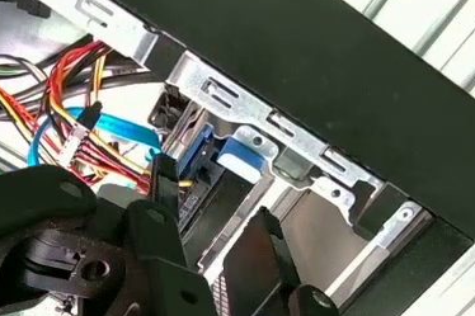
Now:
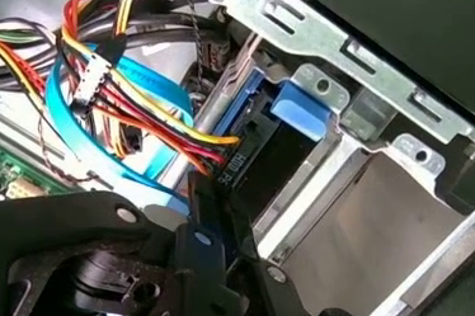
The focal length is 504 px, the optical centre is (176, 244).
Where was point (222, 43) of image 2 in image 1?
hidden
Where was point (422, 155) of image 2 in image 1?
[336, 192]
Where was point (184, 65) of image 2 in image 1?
[153, 99]
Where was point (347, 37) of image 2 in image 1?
[271, 110]
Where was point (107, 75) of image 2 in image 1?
[87, 137]
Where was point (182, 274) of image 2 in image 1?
moved
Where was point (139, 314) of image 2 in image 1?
moved
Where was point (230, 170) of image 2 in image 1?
[186, 208]
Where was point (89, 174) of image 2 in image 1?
hidden
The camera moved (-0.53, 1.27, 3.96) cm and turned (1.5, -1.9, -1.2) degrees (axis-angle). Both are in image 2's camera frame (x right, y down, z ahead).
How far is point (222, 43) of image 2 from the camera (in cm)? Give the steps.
Same point in image 1: hidden, so can't triangulate
Depth ≈ 24.0 cm
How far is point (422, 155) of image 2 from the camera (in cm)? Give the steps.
Same point in image 1: (336, 192)
Lens distortion: small
Corrected for the turn = (336, 192) rotated by (-1.5, 1.9, 1.2) degrees = (355, 208)
Disparity in x = 355 − 422 = -67 px
Pixels from centre = 355 − 176 = 179 px
Depth = (focal length × move right − pixels from centre × move ahead) ÷ disparity = (504 × (-0.53) − 179 × 3.96) ÷ (-67) = (-267.12 − 708.84) ÷ (-67) = -975.96 ÷ (-67) = 14.6 cm
